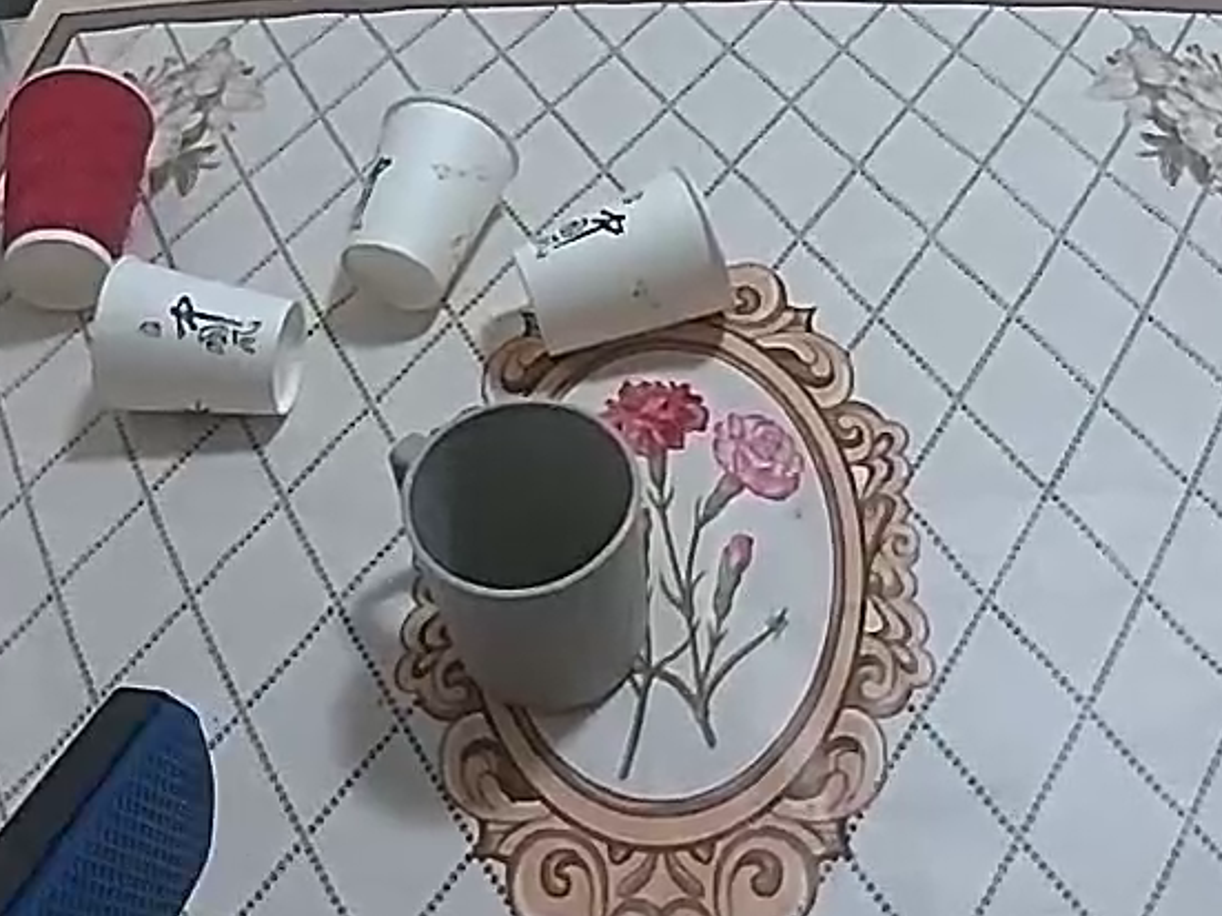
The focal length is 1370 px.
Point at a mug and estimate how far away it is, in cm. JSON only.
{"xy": [520, 502], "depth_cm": 49.4}
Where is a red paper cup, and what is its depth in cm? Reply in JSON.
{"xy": [76, 120], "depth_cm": 63.9}
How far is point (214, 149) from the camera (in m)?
0.729
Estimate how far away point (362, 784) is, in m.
0.486
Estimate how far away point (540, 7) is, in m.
0.821
